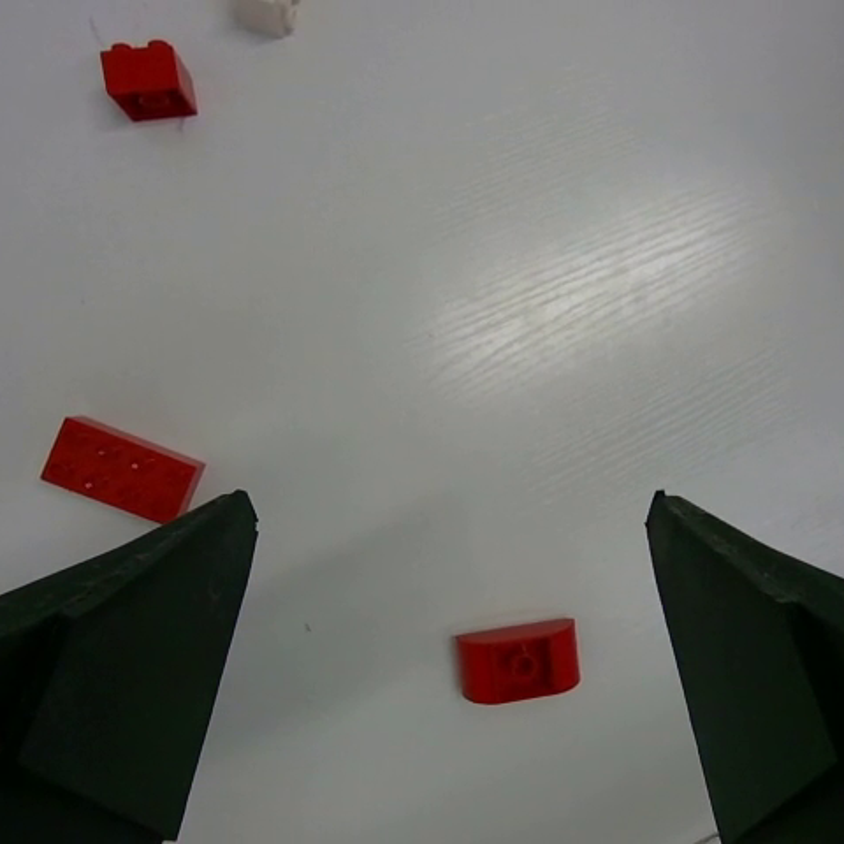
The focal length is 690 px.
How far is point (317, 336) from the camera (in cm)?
34.6
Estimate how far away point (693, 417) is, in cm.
37.3
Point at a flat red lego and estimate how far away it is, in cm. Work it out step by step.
Pixel: (123, 468)
Opposite edges: (53, 445), (190, 497)
Apparent span = sqrt((190 - 53)**2 + (497 - 445)**2) = 147 px
True span ~ 6.5 cm
Distance from the camera = focal length * true span / apparent span = 690 * 6.5 / 147 = 30.5 cm
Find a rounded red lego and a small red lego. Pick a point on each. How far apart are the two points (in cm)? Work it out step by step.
Rounded red lego: pixel (517, 660), depth ~ 34.2 cm
Small red lego: pixel (148, 80), depth ~ 30.5 cm
Difference in the image plane ~ 31.9 cm
Depth difference = 34.2 - 30.5 = 3.7 cm
Straight-line distance = sqrt(difference in the image plane**2 + depth difference**2) = sqrt(31.9**2 + 3.7**2) = 32.1 cm
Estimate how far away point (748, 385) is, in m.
0.38
